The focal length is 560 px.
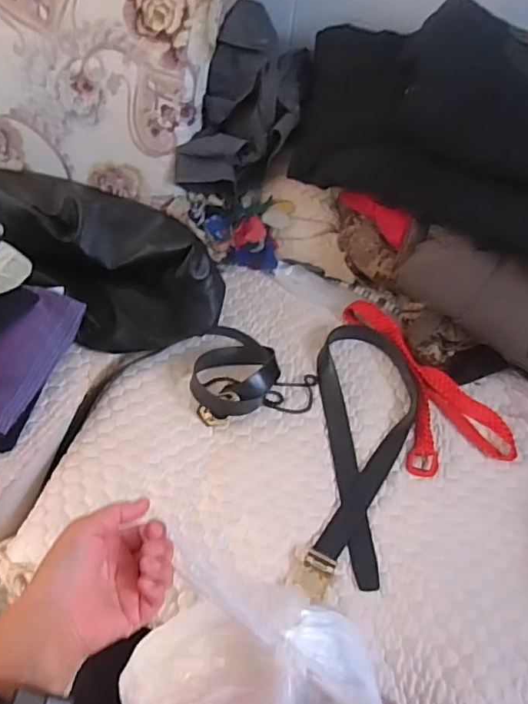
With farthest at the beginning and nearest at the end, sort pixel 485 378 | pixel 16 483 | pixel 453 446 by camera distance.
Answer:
pixel 485 378 > pixel 453 446 > pixel 16 483

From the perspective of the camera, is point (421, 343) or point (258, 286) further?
point (258, 286)

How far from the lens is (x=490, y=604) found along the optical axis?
68.0cm

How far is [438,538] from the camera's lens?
2.381 ft

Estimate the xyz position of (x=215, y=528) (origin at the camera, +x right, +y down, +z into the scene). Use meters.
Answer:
(-0.063, 0.230, 0.711)

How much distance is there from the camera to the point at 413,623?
0.65 metres

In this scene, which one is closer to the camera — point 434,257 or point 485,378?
point 434,257

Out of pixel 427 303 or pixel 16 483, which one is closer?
pixel 16 483

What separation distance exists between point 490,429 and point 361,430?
19.0 cm

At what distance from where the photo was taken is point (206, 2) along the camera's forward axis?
84.3 cm

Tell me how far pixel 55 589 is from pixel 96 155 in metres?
0.78

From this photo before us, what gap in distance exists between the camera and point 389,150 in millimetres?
806

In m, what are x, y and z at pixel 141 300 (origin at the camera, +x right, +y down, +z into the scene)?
(-0.186, -0.077, 0.847)

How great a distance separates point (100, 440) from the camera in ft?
2.49

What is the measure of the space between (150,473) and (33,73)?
65.2 cm

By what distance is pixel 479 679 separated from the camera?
2.026 ft

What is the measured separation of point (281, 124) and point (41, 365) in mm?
526

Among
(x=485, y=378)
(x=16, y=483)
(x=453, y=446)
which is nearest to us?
(x=16, y=483)

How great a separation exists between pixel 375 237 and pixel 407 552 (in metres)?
0.46

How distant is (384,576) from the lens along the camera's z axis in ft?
2.25

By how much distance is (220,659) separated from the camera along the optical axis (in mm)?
408

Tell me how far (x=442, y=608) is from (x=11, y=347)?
0.66 m

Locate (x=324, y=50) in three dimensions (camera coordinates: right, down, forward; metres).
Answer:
(0.096, -0.486, 0.946)
